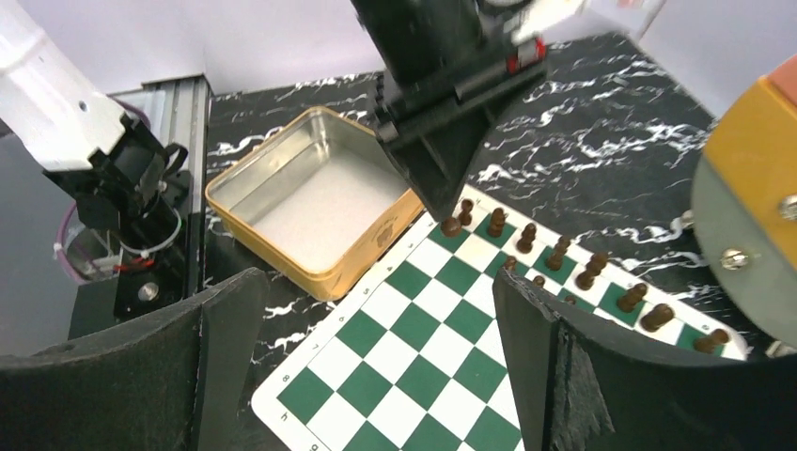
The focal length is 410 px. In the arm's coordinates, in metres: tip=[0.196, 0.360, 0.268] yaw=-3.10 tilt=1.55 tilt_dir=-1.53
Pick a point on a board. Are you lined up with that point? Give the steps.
Board: at (391, 382)
Where the gripper would land if lowered straight down: (394, 433)
Gap right in the picture ≈ -0.003 m
Gap up in the picture ≈ 0.042 m
Picture right, in the arm's axes = (cos(yaw), sin(yaw)) = (cos(-3.10), sin(-3.10)) = (-0.999, -0.042)
Picture up, in the arm's axes = (-sin(yaw), cos(yaw)) = (0.042, -0.999)
Move = gap right × picture right + gap up × picture up = -0.003 × (-0.999, -0.042) + 0.042 × (0.042, -0.999) = (0.005, -0.042) m
New position = tip + move = (0.196, 0.360) + (0.005, -0.042) = (0.201, 0.318) m
Distance to move = √(0.005² + (-0.042)²) = 0.042 m
Lined up (within 0.02 m)? 0.042 ≥ 0.02, so no
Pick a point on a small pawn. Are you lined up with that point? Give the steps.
Small pawn: at (529, 232)
Where the gripper would land if lowered straight down: (394, 433)
Gap right in the picture ≈ 0.141 m
Gap up in the picture ≈ 0.179 m
Picture right, in the arm's axes = (cos(yaw), sin(yaw)) = (cos(-3.10), sin(-3.10)) = (-0.999, -0.042)
Picture up, in the arm's axes = (-sin(yaw), cos(yaw)) = (0.042, -0.999)
Move = gap right × picture right + gap up × picture up = 0.141 × (-0.999, -0.042) + 0.179 × (0.042, -0.999) = (-0.133, -0.185) m
New position = tip + move = (0.196, 0.360) + (-0.133, -0.185) = (0.063, 0.175) m
Distance to move = √((-0.133)² + (-0.185)²) = 0.228 m
Lined up (within 0.02 m)? 0.228 ≥ 0.02, so no
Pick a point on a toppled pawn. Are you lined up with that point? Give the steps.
Toppled pawn: at (599, 260)
Where the gripper would land if lowered straight down: (394, 433)
Gap right in the picture ≈ 0.195 m
Gap up in the picture ≈ 0.135 m
Picture right, in the arm's axes = (cos(yaw), sin(yaw)) = (cos(-3.10), sin(-3.10)) = (-0.999, -0.042)
Picture up, in the arm's axes = (-sin(yaw), cos(yaw)) = (0.042, -0.999)
Move = gap right × picture right + gap up × picture up = 0.195 × (-0.999, -0.042) + 0.135 × (0.042, -0.999) = (-0.189, -0.143) m
New position = tip + move = (0.196, 0.360) + (-0.189, -0.143) = (0.007, 0.217) m
Distance to move = √((-0.189)² + (-0.143)²) = 0.237 m
Lined up (within 0.02 m)? 0.237 ≥ 0.02, so no
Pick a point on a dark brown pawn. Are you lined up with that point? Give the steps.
Dark brown pawn: at (632, 298)
Where the gripper would land if lowered straight down: (394, 433)
Gap right in the picture ≈ 0.228 m
Gap up in the picture ≈ 0.109 m
Picture right, in the arm's axes = (cos(yaw), sin(yaw)) = (cos(-3.10), sin(-3.10)) = (-0.999, -0.042)
Picture up, in the arm's axes = (-sin(yaw), cos(yaw)) = (0.042, -0.999)
Move = gap right × picture right + gap up × picture up = 0.228 × (-0.999, -0.042) + 0.109 × (0.042, -0.999) = (-0.223, -0.118) m
New position = tip + move = (0.196, 0.360) + (-0.223, -0.118) = (-0.027, 0.242) m
Distance to move = √((-0.223)² + (-0.118)²) = 0.252 m
Lined up (within 0.02 m)? 0.252 ≥ 0.02, so no
